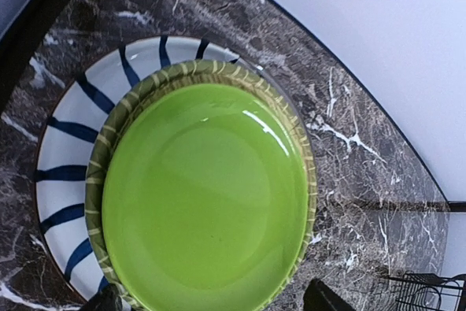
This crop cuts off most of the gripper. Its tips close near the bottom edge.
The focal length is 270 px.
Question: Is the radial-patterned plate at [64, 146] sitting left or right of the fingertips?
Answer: Confirmed: left.

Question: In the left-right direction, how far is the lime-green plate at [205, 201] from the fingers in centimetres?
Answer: My estimate is 0.4 cm to the left.

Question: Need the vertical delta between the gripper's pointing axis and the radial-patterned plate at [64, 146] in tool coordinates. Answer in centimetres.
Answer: It's 3.7 cm up.

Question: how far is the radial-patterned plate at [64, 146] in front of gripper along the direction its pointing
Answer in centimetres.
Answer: The radial-patterned plate at [64, 146] is 6.1 cm ahead.

